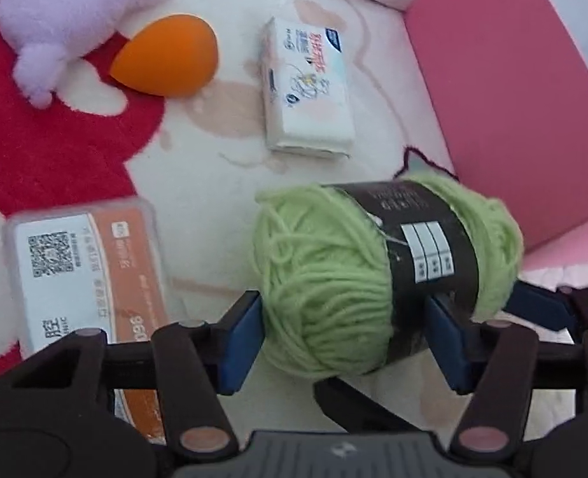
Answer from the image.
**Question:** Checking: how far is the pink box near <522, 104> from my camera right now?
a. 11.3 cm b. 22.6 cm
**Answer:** b.

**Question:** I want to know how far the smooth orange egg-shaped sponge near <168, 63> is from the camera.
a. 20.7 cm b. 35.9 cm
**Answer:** a.

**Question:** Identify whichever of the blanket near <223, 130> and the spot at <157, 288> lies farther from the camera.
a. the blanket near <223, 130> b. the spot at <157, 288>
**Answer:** a.

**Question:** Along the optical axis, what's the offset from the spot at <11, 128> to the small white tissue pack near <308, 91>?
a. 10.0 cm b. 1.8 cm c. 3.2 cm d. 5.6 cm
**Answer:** d.

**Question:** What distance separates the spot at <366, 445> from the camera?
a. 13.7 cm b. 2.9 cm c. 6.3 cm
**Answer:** c.

